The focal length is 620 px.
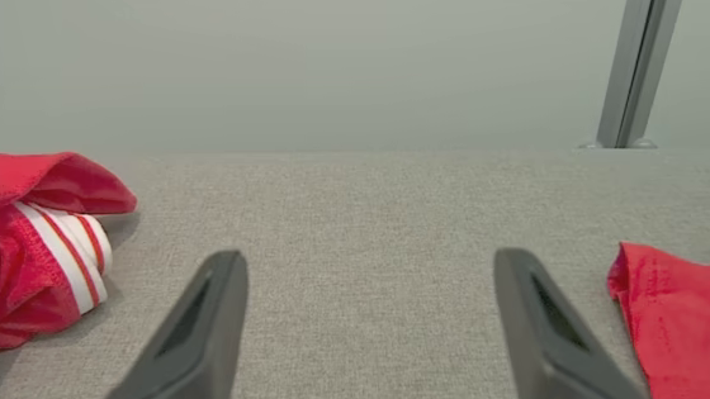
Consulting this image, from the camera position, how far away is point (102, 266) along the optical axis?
30.8 cm

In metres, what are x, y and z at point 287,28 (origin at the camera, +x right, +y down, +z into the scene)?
(-0.076, -0.193, 0.718)

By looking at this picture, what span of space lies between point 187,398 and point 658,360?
250 millimetres

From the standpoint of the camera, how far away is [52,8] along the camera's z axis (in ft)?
2.31

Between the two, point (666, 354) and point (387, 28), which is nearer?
point (666, 354)

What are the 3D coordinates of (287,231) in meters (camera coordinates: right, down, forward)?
(-0.041, 0.020, 0.380)

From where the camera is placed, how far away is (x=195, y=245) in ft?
1.21

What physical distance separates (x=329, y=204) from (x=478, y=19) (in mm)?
403

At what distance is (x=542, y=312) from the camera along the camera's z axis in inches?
3.46

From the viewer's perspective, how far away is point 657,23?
2.388ft

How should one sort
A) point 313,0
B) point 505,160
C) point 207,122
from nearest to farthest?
point 505,160, point 313,0, point 207,122

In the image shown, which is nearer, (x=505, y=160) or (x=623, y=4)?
(x=505, y=160)

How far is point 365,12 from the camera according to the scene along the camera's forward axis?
71.0cm

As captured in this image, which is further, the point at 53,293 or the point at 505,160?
the point at 505,160

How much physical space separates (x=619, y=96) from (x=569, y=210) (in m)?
0.45

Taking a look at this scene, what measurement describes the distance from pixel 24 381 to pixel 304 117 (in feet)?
1.74

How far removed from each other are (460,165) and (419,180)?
0.05 m

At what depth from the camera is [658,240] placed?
0.36 m

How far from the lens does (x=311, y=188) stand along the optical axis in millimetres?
434

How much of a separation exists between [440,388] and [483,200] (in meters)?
0.17

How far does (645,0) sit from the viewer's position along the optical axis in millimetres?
710

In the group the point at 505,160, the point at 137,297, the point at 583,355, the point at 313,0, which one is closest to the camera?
the point at 583,355

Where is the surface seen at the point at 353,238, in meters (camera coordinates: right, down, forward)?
(-0.001, 0.024, 0.370)
